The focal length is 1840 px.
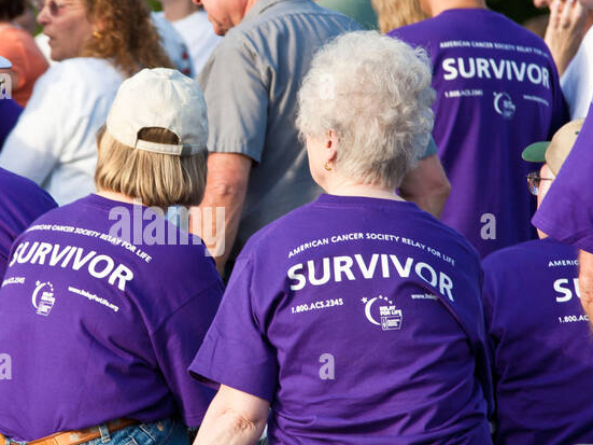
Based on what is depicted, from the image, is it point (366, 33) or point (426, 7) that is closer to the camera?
point (366, 33)

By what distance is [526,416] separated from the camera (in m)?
5.52

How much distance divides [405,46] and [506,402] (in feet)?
3.99

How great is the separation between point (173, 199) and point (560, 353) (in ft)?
4.01

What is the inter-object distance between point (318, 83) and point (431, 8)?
237cm

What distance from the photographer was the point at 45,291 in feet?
17.0

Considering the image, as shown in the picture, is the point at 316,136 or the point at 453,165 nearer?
the point at 316,136

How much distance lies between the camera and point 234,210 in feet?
21.0

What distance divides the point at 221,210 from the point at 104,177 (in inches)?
45.3

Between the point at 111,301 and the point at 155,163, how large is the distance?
42 cm

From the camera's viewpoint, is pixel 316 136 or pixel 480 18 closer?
pixel 316 136

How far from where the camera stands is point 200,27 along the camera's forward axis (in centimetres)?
1013

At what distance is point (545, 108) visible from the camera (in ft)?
22.6

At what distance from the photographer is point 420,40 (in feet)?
22.3

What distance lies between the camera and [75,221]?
5.23m

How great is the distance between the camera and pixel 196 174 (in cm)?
528

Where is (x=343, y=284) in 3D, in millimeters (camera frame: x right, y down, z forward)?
(120, 159, 4713)

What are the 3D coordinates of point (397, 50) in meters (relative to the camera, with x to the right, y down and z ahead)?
(0.26, -0.45, 4.89)

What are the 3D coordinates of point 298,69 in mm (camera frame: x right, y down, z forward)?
(7, -538, 6524)

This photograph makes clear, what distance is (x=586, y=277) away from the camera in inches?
180

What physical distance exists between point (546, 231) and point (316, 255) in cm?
60
